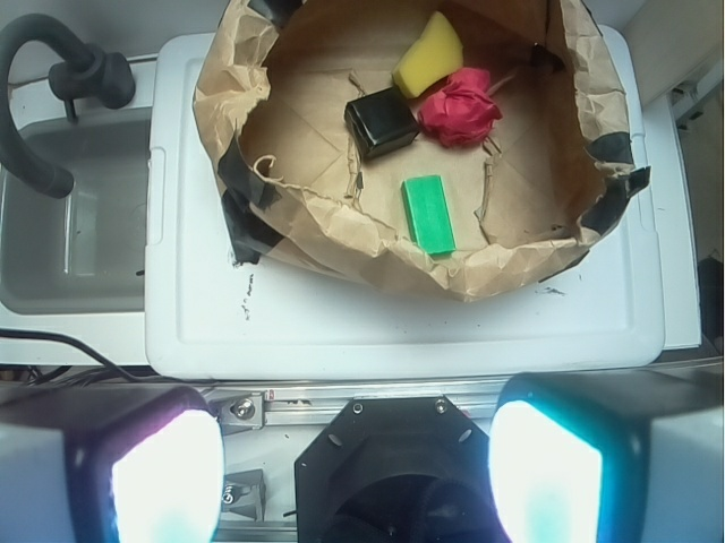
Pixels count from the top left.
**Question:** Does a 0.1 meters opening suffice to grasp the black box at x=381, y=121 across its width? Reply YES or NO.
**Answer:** YES

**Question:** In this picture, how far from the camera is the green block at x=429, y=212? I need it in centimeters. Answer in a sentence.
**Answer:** The distance from the camera to the green block at x=429, y=212 is 28.5 centimeters.

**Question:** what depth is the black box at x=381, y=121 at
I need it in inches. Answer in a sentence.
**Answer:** The range from the camera to the black box at x=381, y=121 is 11.0 inches.

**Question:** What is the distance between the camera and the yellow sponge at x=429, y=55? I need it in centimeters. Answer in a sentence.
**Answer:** The depth of the yellow sponge at x=429, y=55 is 27.7 centimeters.

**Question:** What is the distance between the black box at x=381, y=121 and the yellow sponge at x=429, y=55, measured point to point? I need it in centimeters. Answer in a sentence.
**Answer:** As the crow flies, the black box at x=381, y=121 to the yellow sponge at x=429, y=55 is 6.3 centimeters.

